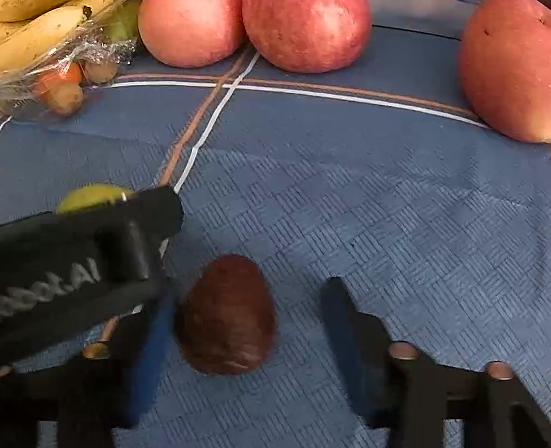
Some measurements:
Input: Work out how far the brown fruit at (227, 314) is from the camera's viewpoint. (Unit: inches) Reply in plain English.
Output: Measured from the camera, the brown fruit at (227, 314) is 4.1 inches away.
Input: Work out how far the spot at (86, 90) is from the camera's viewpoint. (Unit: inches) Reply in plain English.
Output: Measured from the camera, the spot at (86, 90) is 8.1 inches away.
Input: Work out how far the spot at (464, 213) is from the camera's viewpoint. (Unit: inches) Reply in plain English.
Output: Measured from the camera, the spot at (464, 213) is 5.2 inches away.
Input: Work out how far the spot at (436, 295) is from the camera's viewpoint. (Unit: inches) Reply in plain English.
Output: Measured from the camera, the spot at (436, 295) is 4.6 inches away.
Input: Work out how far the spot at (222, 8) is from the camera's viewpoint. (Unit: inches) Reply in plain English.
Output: Measured from the camera, the spot at (222, 8) is 6.8 inches away.
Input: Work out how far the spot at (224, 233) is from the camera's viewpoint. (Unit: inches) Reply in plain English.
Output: Measured from the camera, the spot at (224, 233) is 5.6 inches away.
